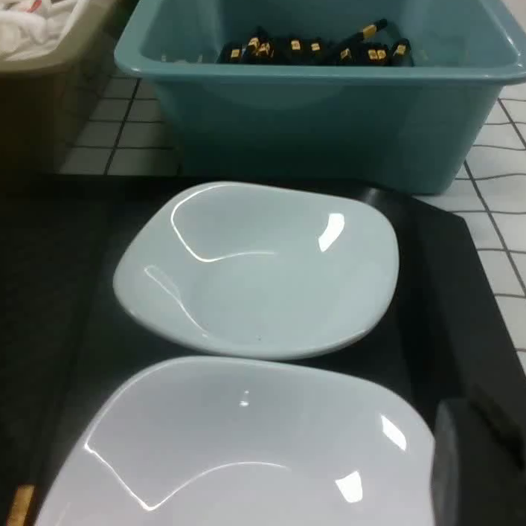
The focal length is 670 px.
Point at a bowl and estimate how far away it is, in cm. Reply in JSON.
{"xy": [256, 275], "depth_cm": 34.4}
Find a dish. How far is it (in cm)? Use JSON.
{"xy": [229, 441], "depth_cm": 26.0}
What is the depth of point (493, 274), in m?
0.348
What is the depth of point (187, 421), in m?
0.257
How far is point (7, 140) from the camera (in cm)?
38.7
